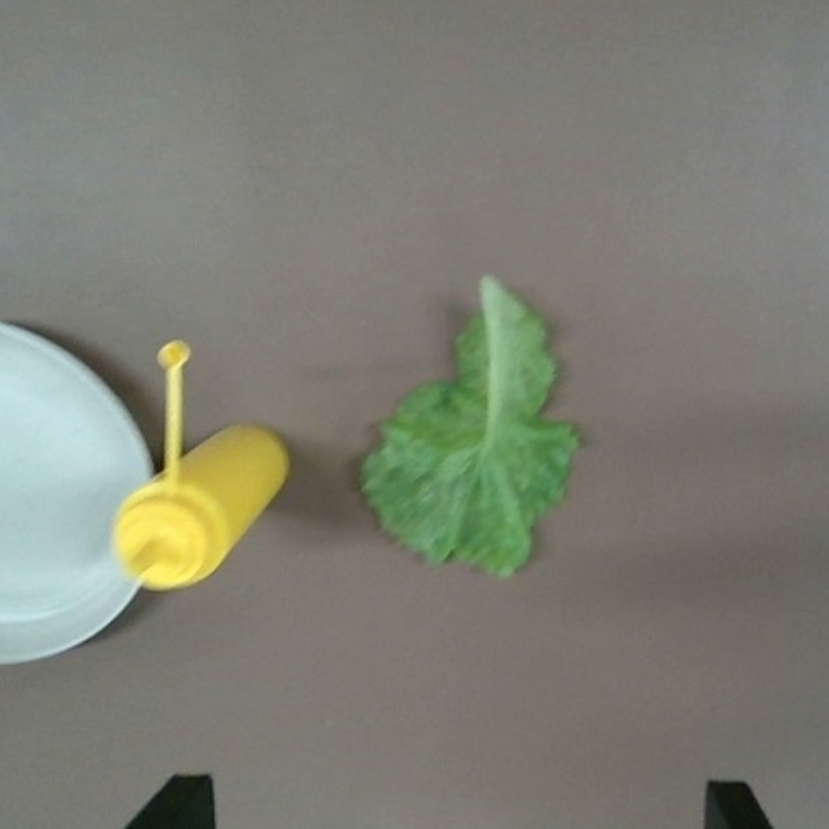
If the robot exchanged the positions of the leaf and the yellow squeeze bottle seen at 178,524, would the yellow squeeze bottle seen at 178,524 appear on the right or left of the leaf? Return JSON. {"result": "right"}
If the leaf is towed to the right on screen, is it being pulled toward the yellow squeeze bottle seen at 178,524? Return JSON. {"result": "no"}
